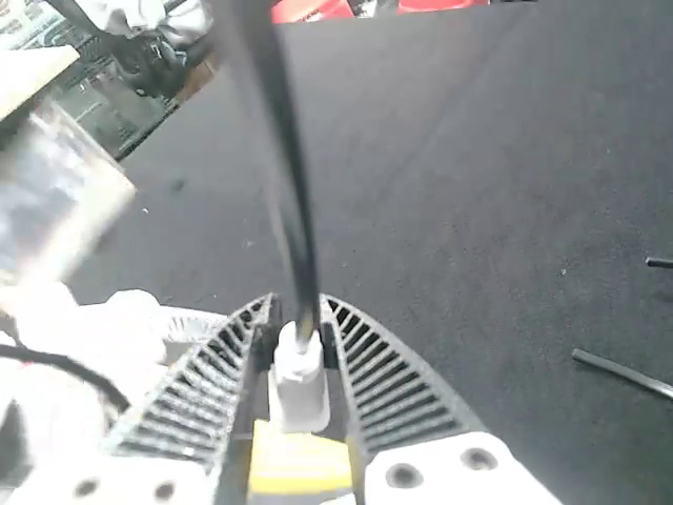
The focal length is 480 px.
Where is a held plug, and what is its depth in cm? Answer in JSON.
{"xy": [300, 384], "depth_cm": 11.3}
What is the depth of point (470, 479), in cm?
7.2
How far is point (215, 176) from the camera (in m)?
0.493
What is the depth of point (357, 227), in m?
0.340
